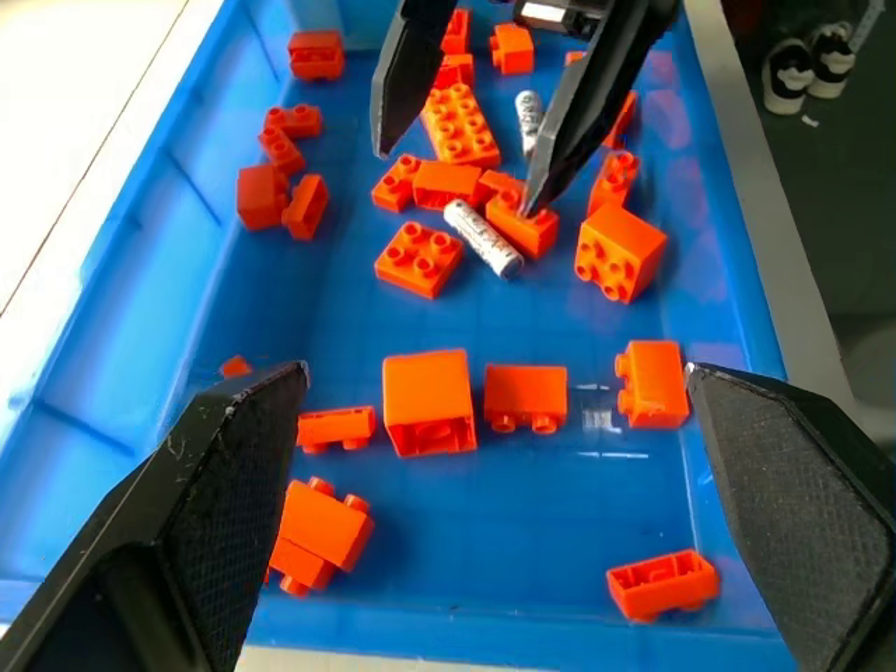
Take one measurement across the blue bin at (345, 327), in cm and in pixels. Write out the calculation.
Actual size ~ 21.6 cm
Opposite edges: (71, 314), (777, 350)
Apparent size = sqrt((777 - 71)**2 + (350 - 314)**2) = 707 px
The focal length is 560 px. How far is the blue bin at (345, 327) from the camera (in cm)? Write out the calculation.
Distance = focal length * actual size / apparent size = 560 * 21.6 / 707 = 17.1 cm
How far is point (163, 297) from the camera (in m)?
0.214
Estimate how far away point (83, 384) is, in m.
0.178
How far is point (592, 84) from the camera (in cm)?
16.3
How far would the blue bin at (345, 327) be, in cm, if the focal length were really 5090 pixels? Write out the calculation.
Distance = focal length * actual size / apparent size = 5090 * 21.6 / 707 = 155.5 cm
